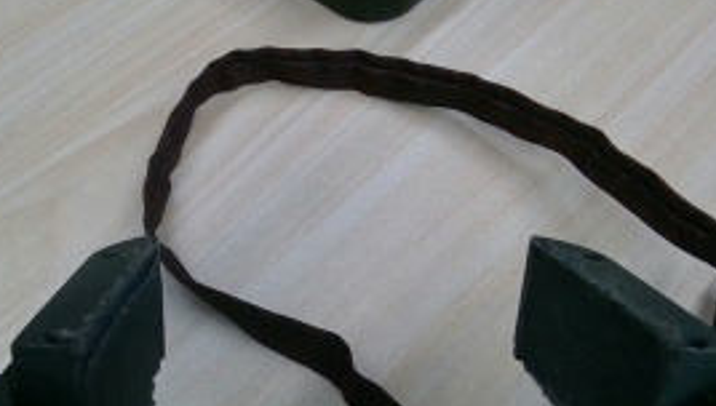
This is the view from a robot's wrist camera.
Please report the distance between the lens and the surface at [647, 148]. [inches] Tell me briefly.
Along the camera's viewing axis, the surface at [647, 148] is 7.3 in out.

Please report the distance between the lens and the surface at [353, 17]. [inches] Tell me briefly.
Along the camera's viewing axis, the surface at [353, 17] is 8.2 in out.

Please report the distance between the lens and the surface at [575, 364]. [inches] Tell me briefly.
Along the camera's viewing axis, the surface at [575, 364] is 3.5 in out.

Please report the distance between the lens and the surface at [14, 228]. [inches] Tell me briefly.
Along the camera's viewing axis, the surface at [14, 228] is 6.5 in out.

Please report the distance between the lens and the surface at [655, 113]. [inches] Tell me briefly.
Along the camera's viewing axis, the surface at [655, 113] is 7.6 in out.

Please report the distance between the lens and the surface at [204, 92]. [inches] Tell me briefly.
Along the camera's viewing axis, the surface at [204, 92] is 7.4 in out.

